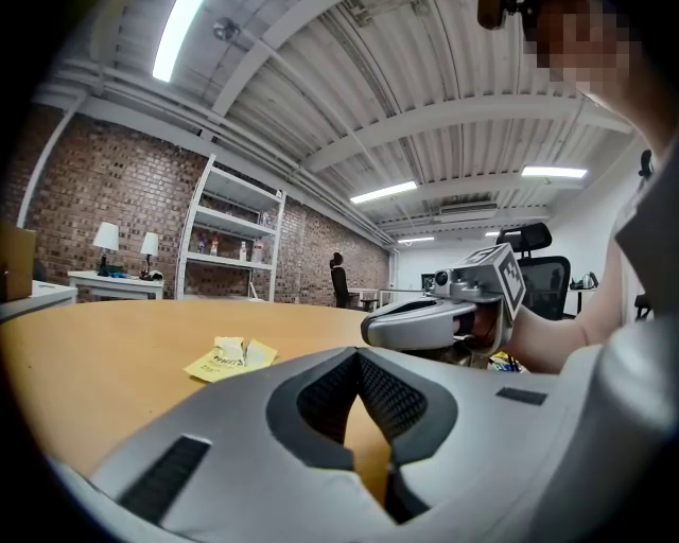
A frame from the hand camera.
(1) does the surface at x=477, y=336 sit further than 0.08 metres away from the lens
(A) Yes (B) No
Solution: (A) Yes
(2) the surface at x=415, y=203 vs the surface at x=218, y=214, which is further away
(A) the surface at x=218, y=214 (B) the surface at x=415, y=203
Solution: (B) the surface at x=415, y=203
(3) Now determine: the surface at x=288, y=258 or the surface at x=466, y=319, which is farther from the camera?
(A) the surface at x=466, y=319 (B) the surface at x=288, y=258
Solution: (B) the surface at x=288, y=258
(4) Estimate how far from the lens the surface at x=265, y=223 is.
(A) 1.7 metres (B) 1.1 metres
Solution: (A) 1.7 metres
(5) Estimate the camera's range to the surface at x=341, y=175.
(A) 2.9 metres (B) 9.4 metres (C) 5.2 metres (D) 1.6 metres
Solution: (A) 2.9 metres
